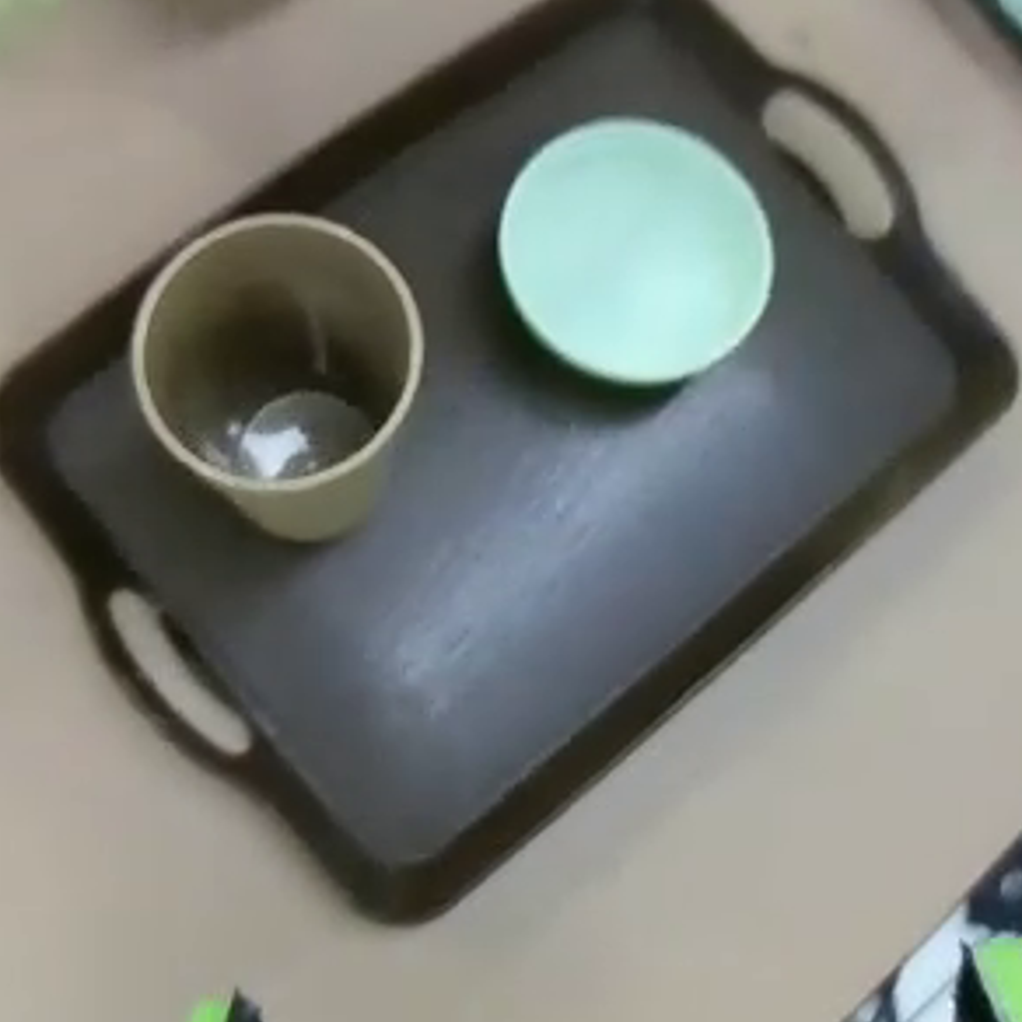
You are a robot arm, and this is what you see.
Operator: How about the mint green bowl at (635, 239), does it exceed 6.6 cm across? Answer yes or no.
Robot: yes
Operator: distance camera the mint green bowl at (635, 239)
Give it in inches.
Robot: 20.5 in
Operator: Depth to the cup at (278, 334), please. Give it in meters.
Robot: 0.464 m
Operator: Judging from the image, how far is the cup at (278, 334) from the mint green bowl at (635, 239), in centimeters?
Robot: 15.5 cm
